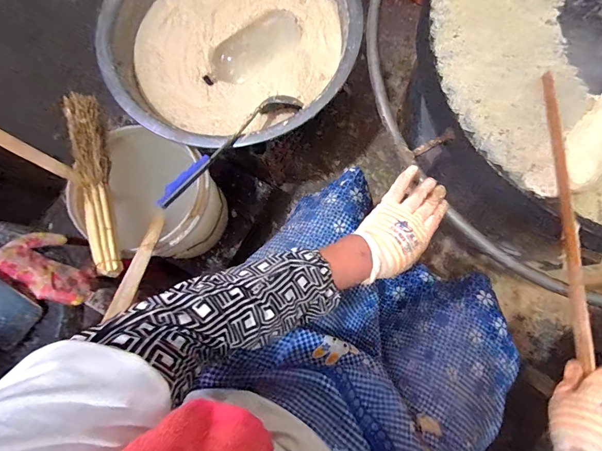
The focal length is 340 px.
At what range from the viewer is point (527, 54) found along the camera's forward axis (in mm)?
485

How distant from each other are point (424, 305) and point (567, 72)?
39.8 cm

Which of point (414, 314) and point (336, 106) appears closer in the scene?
point (414, 314)

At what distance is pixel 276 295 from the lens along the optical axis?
1.167ft

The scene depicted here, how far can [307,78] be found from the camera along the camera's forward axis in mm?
755

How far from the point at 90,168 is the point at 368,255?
52.5 centimetres

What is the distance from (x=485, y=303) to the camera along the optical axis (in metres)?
0.505

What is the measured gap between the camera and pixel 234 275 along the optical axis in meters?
0.354

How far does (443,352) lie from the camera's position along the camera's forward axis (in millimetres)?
460

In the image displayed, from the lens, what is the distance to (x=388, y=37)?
108.8 cm

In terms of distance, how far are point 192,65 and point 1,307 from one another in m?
0.565

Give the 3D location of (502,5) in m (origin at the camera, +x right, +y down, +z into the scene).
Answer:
(0.306, -0.334, 0.501)

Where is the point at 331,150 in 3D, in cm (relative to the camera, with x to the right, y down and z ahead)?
(9.4, -22.8, 103.4)

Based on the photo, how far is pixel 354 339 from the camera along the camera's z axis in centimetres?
50.7

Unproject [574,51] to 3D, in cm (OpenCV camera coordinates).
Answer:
(40.5, -25.7, 48.1)

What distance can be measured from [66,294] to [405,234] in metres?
0.519

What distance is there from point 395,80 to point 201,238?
78.1cm

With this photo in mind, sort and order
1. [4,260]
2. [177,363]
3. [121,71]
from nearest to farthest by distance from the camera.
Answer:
1. [177,363]
2. [4,260]
3. [121,71]

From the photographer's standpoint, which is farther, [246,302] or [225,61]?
[225,61]

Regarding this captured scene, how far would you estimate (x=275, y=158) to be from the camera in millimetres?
899

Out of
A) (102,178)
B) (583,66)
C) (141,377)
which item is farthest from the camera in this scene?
(102,178)

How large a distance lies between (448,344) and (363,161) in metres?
0.670

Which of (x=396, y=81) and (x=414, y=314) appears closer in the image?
(x=414, y=314)
